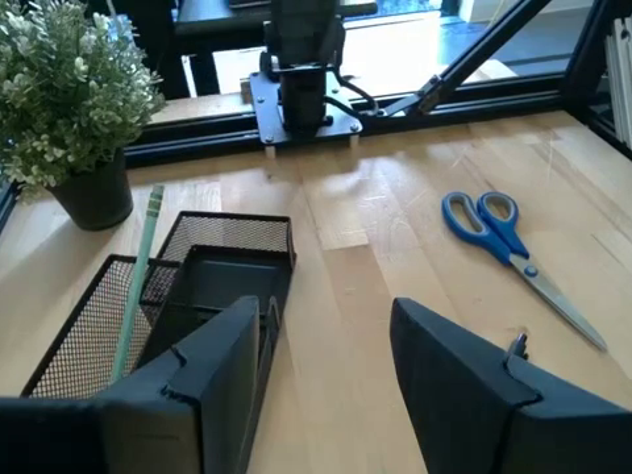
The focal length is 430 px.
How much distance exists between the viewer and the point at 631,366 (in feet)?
1.06

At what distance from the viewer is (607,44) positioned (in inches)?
21.02

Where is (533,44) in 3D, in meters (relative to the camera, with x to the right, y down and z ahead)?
(1.244, -1.106, 2.532)

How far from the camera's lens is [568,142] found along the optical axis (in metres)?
0.54

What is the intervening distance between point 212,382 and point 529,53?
285.0 cm

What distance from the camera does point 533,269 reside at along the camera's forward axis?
15.07 inches

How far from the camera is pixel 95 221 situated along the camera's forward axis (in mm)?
431

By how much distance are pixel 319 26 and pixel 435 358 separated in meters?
0.45

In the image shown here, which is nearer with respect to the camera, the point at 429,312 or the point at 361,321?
the point at 429,312

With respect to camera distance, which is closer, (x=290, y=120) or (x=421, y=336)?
(x=421, y=336)

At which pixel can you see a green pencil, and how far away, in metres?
(134, 285), 0.261 metres

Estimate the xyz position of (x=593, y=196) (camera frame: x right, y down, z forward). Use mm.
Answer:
(289, -42, 465)

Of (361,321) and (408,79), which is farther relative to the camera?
(408,79)

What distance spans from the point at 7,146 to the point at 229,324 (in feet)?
1.15

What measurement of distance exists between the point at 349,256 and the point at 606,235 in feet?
0.81

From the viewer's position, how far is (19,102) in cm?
29.8

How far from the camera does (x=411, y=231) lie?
0.43m

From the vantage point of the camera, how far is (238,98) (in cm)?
64.0
